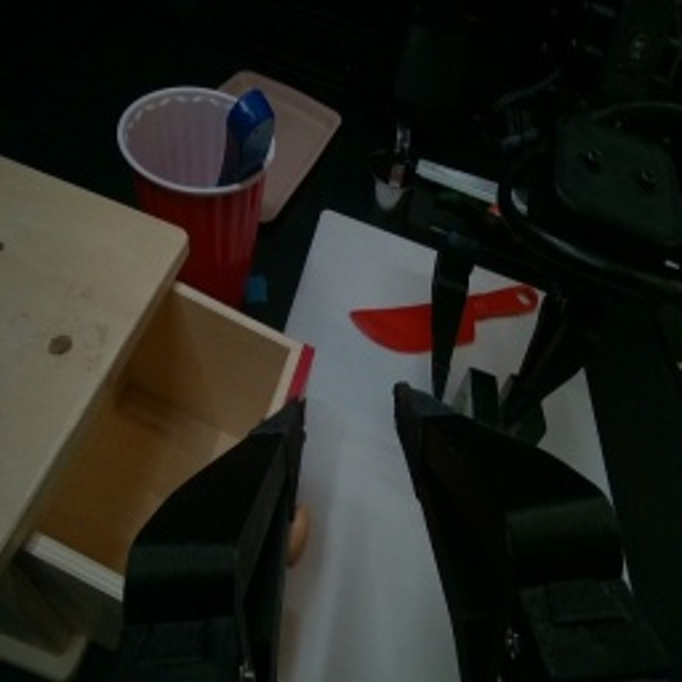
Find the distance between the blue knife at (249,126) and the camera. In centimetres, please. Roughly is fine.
21
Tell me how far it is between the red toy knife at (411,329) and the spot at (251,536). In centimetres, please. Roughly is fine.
29
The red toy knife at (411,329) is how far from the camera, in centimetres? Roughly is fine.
36
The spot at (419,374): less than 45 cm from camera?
yes
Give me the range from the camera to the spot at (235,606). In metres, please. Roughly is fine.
0.07
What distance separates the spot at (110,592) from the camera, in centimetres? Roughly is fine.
14
